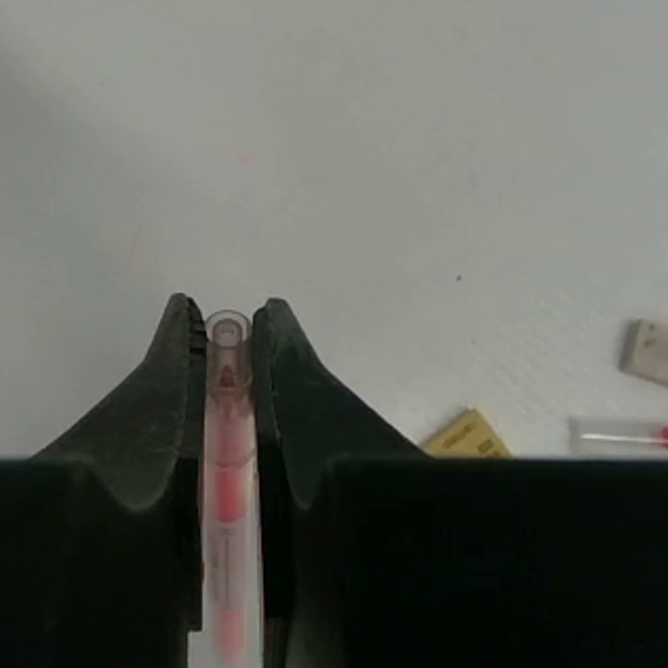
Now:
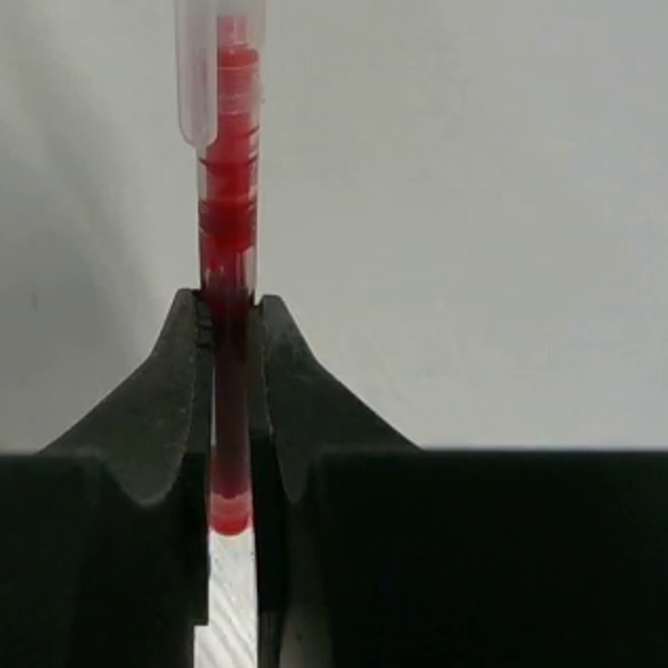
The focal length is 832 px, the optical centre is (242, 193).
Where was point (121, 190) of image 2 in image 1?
[481, 152]
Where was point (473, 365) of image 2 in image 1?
out of view
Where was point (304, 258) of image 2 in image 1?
[655, 162]
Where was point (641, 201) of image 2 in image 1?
out of view
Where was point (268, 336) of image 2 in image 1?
on the gripper
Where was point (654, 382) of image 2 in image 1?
out of view
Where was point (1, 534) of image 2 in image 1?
on the gripper
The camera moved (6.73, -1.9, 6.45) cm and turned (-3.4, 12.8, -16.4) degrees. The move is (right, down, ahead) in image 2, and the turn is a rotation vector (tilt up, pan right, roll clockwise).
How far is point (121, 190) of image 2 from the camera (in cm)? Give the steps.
Match in image 1: (481, 152)
Lens distortion: small
Without the rotation = (481, 152) rotated by (3.4, -12.8, 16.4) degrees = (300, 146)
Disparity in x = 300 - 121 = 179 px
Pixels from centre = 300 - 242 = 58 px
Depth = (focal length · move right - pixels from centre · move ahead) / disparity = (832 · 6.73 - 58 · 6.45) / 179 = (5599.36 - 374.1) / 179 = 5225.26 / 179 = 29.2 cm
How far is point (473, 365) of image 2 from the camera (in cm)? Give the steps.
Match in image 1: out of view, so can't triangulate
Depth ≈ 29.9 cm
